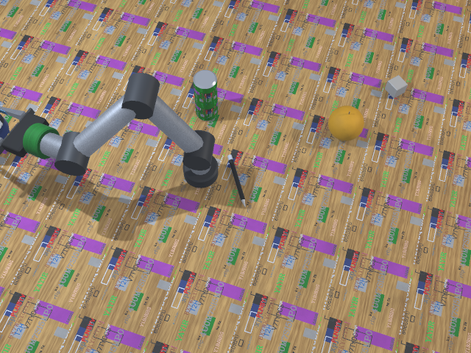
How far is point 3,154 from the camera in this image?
1.373m

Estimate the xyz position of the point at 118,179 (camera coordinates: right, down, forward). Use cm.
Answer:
(-26.4, 0.6, 134.4)

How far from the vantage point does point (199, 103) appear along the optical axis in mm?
1363

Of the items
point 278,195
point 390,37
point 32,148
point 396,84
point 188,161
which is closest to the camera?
point 32,148

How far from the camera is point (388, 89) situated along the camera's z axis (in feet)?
4.775

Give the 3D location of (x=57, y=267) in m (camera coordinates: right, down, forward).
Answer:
(-0.372, 0.190, 1.242)

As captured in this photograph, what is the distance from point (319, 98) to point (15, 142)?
0.712 m

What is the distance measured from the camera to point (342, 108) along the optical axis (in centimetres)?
135.6

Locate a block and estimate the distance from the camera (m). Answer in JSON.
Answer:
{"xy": [396, 86], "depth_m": 1.433}

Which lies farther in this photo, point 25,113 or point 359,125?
point 359,125

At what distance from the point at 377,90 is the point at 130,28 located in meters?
0.657

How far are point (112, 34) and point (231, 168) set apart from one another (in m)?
0.511

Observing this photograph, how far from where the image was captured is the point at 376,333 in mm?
1181

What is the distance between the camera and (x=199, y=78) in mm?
1316

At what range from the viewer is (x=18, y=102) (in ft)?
4.738

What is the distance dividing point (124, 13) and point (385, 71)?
0.701 meters

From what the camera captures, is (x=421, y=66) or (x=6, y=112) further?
(x=421, y=66)

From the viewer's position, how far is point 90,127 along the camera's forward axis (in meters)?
1.122

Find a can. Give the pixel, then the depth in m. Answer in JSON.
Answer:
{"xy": [205, 95], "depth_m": 1.328}
